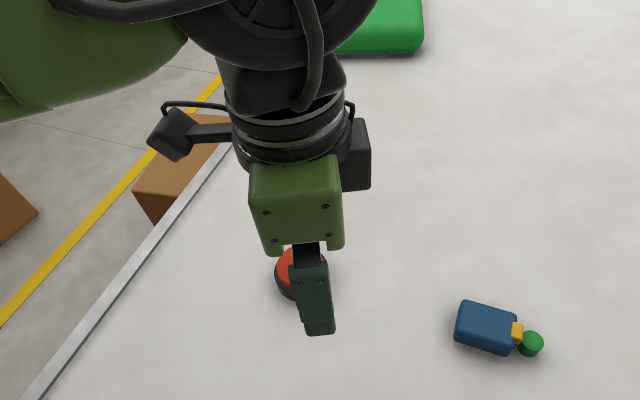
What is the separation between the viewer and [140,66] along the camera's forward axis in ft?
0.482

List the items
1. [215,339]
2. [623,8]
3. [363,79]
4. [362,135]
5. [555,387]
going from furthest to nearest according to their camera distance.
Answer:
[623,8], [363,79], [215,339], [555,387], [362,135]

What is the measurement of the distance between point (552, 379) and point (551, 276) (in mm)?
182

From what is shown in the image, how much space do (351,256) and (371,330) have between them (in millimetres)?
150

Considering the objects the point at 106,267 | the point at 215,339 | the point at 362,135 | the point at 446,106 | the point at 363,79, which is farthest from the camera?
the point at 106,267

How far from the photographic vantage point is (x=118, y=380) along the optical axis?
675 mm

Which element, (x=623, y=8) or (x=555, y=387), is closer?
(x=555, y=387)

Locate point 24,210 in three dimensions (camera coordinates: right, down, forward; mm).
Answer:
(-1457, 52, 2029)

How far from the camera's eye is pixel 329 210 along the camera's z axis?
0.690 feet

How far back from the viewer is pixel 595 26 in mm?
1238

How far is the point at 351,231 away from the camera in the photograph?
82.8cm

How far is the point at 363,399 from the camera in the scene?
62.3 cm

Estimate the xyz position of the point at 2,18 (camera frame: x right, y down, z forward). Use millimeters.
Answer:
(-95, -54, 123)

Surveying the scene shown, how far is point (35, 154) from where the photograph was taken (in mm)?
2428

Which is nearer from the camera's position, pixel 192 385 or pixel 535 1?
pixel 192 385

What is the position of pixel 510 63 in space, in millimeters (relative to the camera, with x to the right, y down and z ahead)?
(534, -383, 1154)

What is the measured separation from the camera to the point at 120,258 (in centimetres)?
187.9

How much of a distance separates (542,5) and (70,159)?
7.963ft

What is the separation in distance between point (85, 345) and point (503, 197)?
2.757ft

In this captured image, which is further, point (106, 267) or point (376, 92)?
point (106, 267)

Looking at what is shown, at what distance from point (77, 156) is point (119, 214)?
23.99 inches

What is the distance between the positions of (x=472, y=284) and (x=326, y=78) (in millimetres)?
640

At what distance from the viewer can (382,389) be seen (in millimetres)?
630
